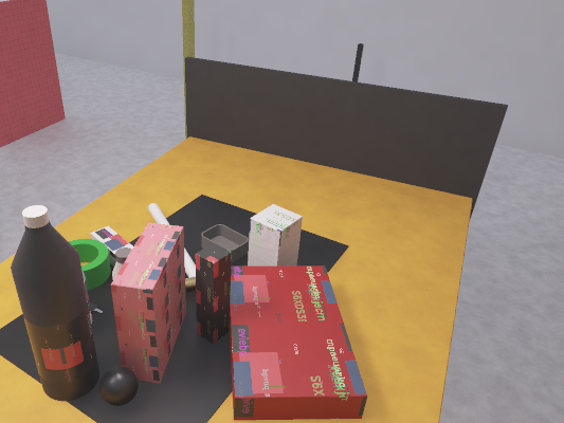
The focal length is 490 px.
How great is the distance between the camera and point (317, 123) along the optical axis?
1447 mm

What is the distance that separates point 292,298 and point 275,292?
33mm

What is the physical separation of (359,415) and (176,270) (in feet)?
1.16

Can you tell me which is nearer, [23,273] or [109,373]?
[23,273]

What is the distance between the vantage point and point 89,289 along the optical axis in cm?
93.1

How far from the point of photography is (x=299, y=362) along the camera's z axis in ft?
2.50

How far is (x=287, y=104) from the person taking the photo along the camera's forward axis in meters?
1.45

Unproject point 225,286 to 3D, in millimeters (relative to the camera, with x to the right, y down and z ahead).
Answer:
(-93, 123, 805)

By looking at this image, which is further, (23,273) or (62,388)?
(62,388)

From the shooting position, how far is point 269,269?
95.5 centimetres

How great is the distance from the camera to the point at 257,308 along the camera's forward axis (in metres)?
0.86

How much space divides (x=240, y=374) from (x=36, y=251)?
1.123 ft

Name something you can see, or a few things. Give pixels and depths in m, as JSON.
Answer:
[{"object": "ball", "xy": [119, 386], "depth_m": 0.687}, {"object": "box", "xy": [213, 292], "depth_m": 0.781}, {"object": "bottle", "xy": [55, 308], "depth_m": 0.622}]

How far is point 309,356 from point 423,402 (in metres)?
0.19

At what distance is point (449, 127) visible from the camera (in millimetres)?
1327

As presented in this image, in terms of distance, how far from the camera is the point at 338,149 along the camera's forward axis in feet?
4.80

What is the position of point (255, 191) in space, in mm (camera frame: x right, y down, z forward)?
(-74, -52, 1332)
